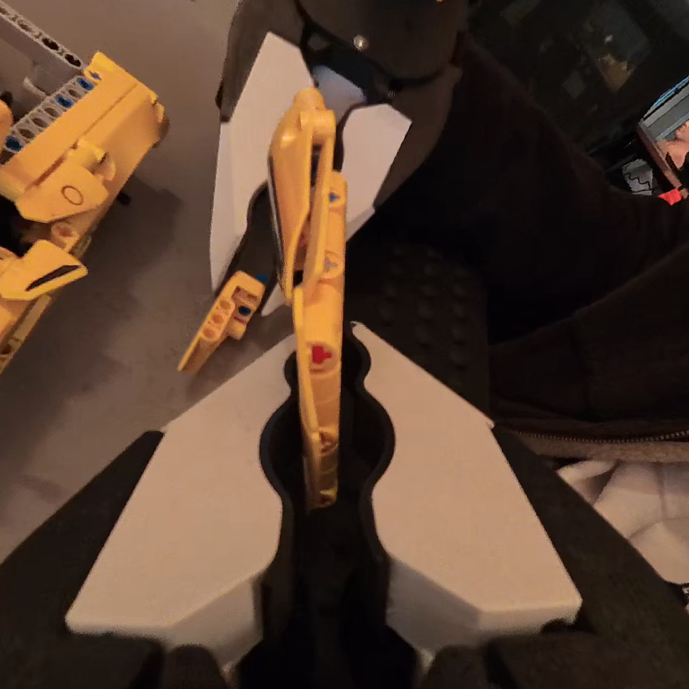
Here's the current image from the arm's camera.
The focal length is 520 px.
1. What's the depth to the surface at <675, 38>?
Approx. 1062 millimetres.
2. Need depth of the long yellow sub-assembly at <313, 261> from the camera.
Approx. 100 millimetres.
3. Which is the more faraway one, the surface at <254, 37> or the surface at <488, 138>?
The surface at <488, 138>.
